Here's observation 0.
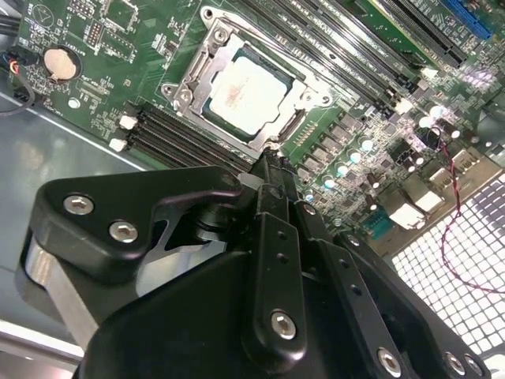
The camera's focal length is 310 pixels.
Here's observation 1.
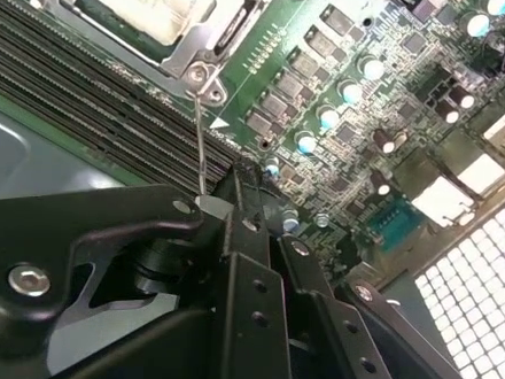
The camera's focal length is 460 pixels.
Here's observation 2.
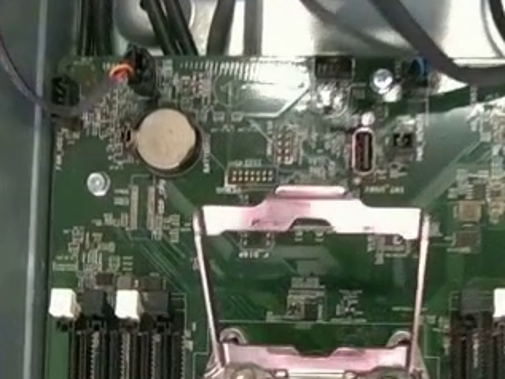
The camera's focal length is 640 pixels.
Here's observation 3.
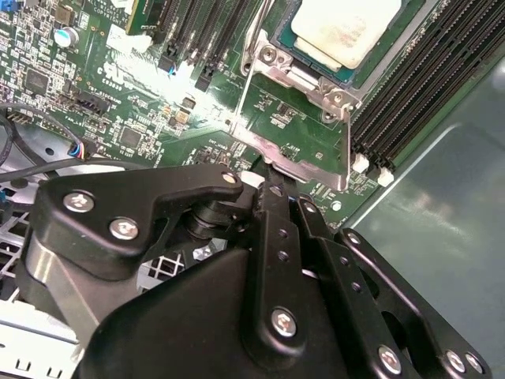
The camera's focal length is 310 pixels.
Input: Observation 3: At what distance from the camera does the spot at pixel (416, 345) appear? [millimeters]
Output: approx. 88 millimeters
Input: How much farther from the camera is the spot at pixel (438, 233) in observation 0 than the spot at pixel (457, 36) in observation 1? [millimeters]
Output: 30 millimeters
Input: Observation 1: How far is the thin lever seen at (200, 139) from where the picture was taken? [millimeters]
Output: approx. 207 millimeters
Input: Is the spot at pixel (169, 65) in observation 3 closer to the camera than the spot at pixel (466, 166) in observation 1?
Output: yes
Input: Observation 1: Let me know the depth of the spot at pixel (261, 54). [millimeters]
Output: approx. 194 millimeters
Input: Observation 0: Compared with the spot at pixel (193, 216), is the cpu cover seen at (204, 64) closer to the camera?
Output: no
